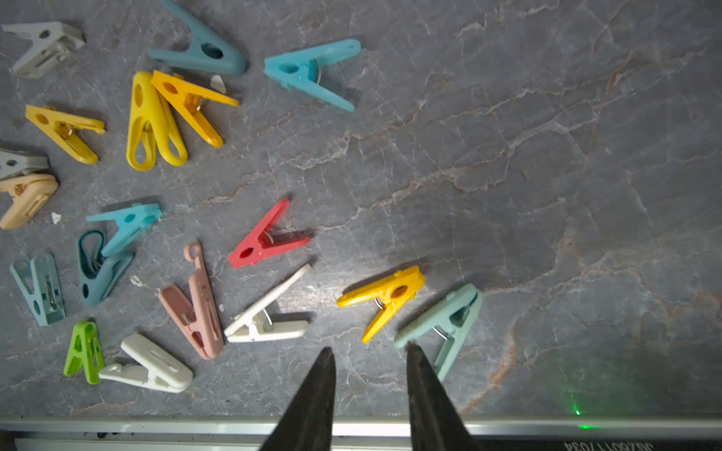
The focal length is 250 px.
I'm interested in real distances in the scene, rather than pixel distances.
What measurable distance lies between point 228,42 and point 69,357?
26.7 centimetres

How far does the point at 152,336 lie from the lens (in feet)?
0.672

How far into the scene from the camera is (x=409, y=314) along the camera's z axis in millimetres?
163

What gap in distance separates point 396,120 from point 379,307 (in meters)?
0.109

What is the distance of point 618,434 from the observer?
0.148 metres

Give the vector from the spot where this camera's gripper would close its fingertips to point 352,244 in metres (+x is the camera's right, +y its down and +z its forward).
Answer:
(-0.009, -0.036, 0.068)

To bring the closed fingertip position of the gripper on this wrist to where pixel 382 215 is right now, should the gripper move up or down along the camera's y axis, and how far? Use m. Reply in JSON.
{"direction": "up", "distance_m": 0.053}

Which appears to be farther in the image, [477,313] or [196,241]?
[196,241]

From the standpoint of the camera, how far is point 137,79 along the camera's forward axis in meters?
0.162

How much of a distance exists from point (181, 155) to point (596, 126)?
0.246 metres

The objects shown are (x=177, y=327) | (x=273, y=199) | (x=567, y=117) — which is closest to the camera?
(x=567, y=117)

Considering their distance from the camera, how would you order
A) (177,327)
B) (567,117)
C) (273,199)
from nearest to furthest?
(567,117) → (273,199) → (177,327)

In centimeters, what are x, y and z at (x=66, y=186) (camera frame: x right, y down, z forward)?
(-23.7, -2.4, 20.1)

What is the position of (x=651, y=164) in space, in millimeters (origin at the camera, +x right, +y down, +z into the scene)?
(144, -26, 128)

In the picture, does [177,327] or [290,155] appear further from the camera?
[177,327]

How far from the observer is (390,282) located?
0.491 feet

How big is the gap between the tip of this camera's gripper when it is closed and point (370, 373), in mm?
91

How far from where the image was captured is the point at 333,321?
17.3 centimetres

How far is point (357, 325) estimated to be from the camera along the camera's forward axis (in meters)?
0.171

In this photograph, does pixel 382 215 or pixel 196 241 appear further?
pixel 196 241

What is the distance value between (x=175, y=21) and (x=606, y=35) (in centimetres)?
24.8

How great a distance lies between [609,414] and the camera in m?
0.148

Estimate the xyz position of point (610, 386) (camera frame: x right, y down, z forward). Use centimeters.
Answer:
(14.0, 9.0, 14.5)

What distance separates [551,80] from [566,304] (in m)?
0.113

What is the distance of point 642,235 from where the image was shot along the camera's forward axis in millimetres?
133

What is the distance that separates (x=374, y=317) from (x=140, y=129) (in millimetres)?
194

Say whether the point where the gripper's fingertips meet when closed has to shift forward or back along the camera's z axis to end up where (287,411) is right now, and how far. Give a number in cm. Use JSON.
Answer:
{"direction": "back", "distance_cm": 2.5}
